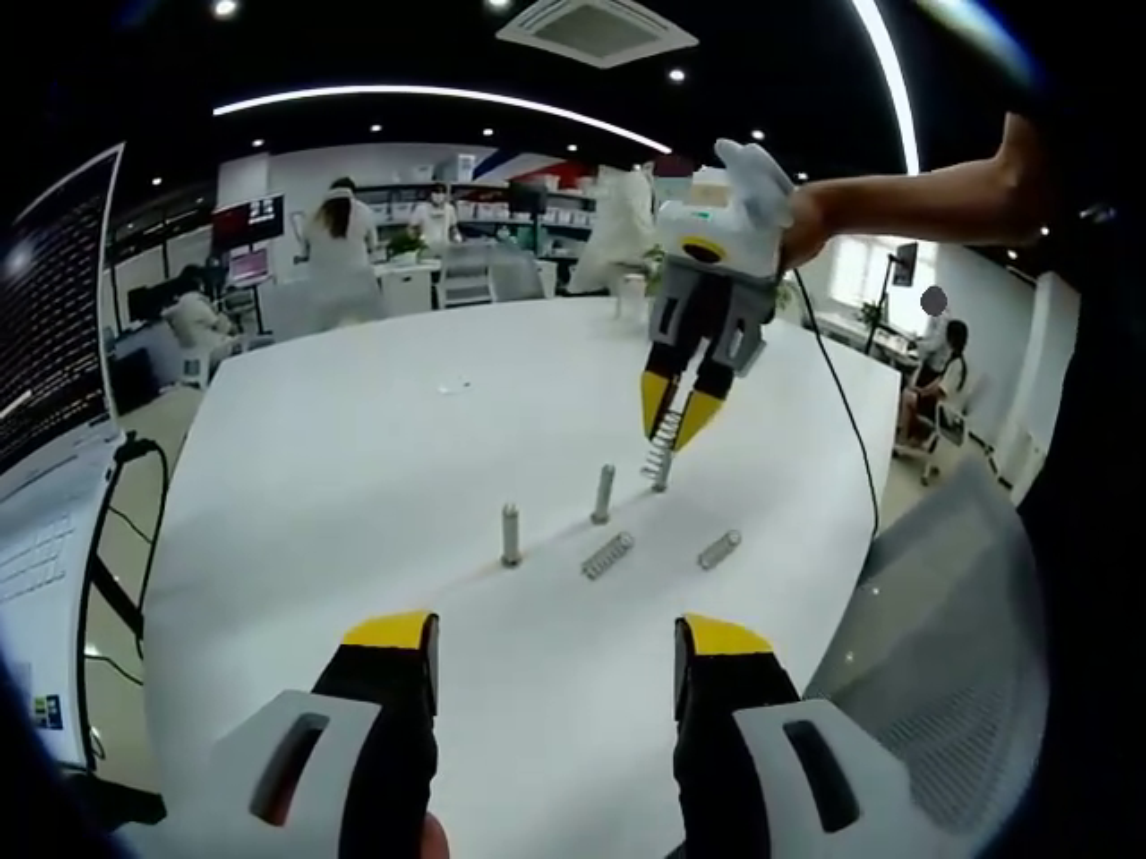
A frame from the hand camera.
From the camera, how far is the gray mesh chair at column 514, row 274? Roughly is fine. around 253 centimetres
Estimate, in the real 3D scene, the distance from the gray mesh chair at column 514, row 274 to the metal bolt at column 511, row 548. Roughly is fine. around 262 centimetres
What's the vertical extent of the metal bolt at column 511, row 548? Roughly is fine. around 5 centimetres
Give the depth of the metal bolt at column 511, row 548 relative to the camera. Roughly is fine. around 28 centimetres
